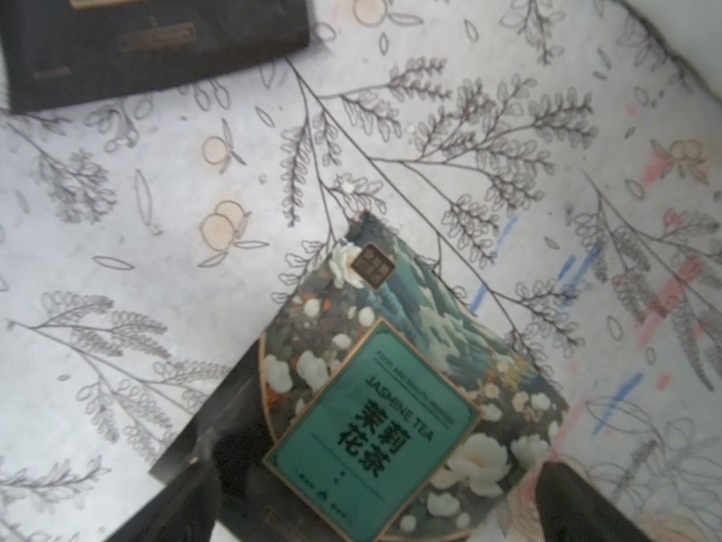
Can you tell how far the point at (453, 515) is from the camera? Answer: 9.9cm
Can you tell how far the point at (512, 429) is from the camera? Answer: 9.7cm
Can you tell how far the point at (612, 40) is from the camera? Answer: 9.4cm
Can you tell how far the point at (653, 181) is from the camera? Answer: 9.5cm
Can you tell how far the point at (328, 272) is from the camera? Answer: 9.8cm
